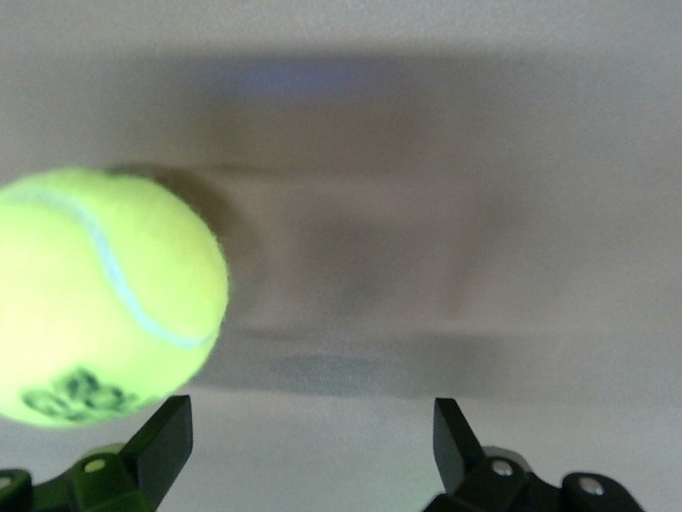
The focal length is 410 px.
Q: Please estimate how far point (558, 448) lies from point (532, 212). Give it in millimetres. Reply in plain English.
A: Around 121 mm, point to point.
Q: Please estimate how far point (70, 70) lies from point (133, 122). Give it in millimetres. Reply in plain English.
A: Around 20 mm, point to point.
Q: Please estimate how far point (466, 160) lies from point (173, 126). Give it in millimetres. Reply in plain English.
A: Around 85 mm, point to point.
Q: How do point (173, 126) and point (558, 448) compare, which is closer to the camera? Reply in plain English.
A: Point (173, 126) is in front.
